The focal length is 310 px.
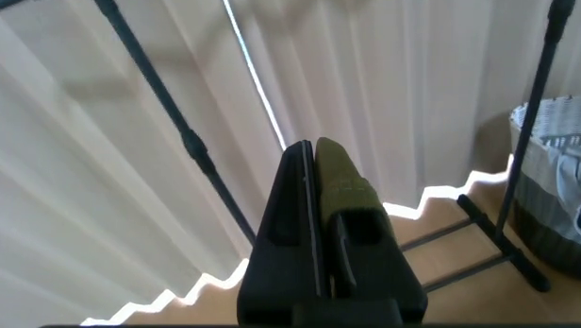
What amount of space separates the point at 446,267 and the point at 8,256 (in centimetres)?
140.1

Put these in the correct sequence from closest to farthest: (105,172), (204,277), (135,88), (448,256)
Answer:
(135,88), (105,172), (448,256), (204,277)

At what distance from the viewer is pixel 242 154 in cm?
92.1

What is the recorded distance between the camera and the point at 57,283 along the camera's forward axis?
105.3 cm

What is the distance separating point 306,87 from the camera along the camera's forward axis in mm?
823

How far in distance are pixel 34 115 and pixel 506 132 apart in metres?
1.401

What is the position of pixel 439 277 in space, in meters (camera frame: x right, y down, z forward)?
(0.505, 0.383, 1.040)

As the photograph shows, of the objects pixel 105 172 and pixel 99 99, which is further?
pixel 105 172

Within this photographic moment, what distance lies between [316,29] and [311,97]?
7.53 inches

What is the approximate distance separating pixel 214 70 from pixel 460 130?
818 mm

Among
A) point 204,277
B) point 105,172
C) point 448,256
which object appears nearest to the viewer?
point 105,172

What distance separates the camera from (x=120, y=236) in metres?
0.962

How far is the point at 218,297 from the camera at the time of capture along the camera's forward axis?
1229 millimetres

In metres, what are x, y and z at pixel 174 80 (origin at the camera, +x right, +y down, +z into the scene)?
(-0.260, -0.188, 0.692)

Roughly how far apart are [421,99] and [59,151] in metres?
0.990

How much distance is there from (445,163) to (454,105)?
260 mm

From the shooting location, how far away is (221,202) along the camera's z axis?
949 mm

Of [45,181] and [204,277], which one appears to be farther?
[204,277]

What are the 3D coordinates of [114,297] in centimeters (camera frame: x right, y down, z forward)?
(-67.9, 51.3, 117.8)

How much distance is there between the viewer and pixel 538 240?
3.132 ft

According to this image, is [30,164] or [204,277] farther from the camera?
[204,277]

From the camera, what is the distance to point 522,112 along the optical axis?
88.9 centimetres

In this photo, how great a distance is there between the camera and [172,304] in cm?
125.9
